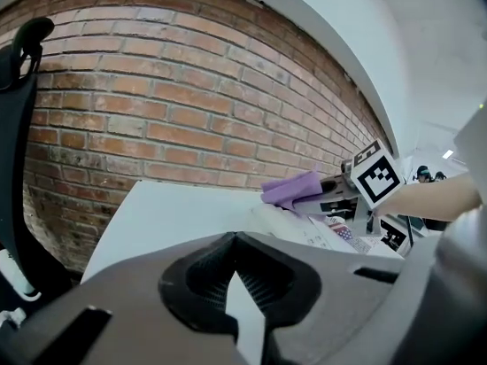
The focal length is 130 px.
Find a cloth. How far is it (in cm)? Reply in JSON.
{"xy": [279, 192], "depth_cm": 25.7}
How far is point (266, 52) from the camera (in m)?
0.37
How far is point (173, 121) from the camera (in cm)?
35.8
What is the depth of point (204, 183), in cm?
45.4
